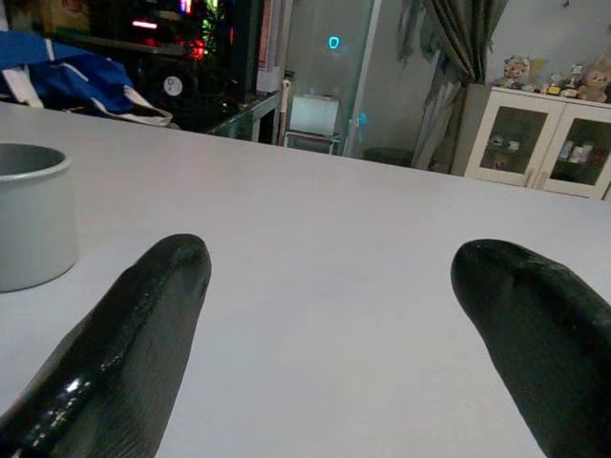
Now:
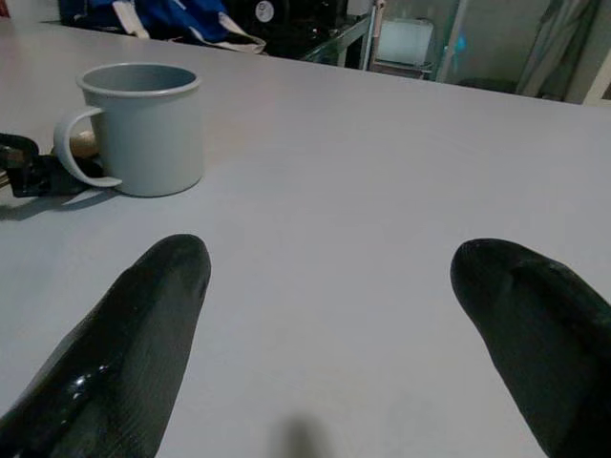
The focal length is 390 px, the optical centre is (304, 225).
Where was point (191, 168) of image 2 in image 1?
[66, 253]
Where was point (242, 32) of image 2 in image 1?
[149, 105]
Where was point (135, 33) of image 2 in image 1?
[27, 102]
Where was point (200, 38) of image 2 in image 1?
[103, 109]
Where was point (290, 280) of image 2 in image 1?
hidden
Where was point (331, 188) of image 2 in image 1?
[227, 267]
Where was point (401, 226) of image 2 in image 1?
[296, 304]
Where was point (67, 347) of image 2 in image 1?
on the gripper
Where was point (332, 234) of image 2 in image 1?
[223, 319]
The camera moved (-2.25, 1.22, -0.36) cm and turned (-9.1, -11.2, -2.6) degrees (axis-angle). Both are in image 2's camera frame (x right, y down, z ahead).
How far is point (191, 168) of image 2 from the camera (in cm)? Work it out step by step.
In image 1: (66, 253)
Lens distortion: small
Corrected for the turn = (66, 253) rotated by (9.1, 11.2, 2.6) degrees = (161, 183)
Disparity in x = 161 - 191 = -30 px
Pixels from centre = 161 - 304 = -143 px
Depth = (focal length × move right - pixels from centre × move ahead) / disparity = (390 × (-2.25) - (-143) × (-0.36)) / (-30) = (-877.5 - 51.48) / (-30) = -928.98 / (-30) = 31.0 cm
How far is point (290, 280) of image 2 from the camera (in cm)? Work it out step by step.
In image 1: hidden, so can't triangulate
Estimated depth ≈ 22.6 cm
